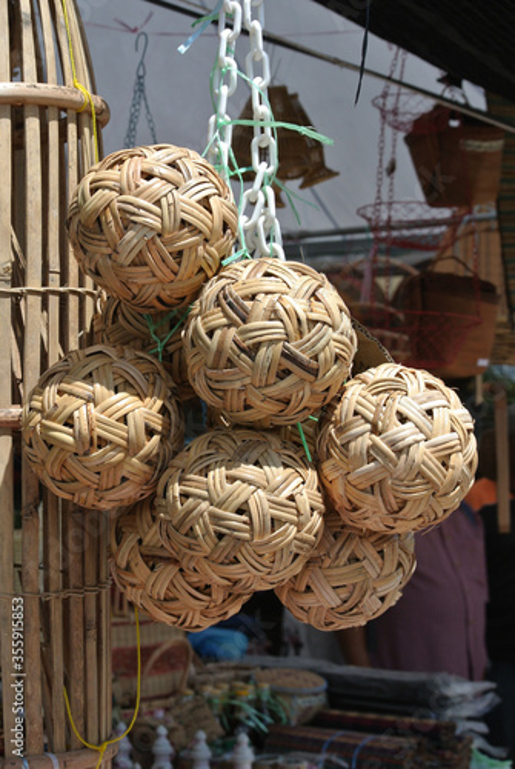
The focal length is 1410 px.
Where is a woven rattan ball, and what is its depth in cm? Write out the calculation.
Pixel: (152, 225)
Edges: (79, 263), (228, 186)
Size in the image = √((228 − 79)² + (263 − 186)²) = 168 px
Actual size ≈ 13.1 cm
Depth = focal length × actual size ÷ size in the image = 1410 × 13.1 ÷ 168 = 109.9 cm
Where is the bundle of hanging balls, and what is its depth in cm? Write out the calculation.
Pixel: (268, 403)
Edges: (74, 196), (383, 611)
Size in the image = √((383 − 74)² + (611 − 196)²) = 517 px
Actual size ≈ 40.2 cm
Depth = focal length × actual size ÷ size in the image = 1410 × 40.2 ÷ 517 = 109.6 cm
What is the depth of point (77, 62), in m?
1.288
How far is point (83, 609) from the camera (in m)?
1.258
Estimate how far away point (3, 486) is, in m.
1.243
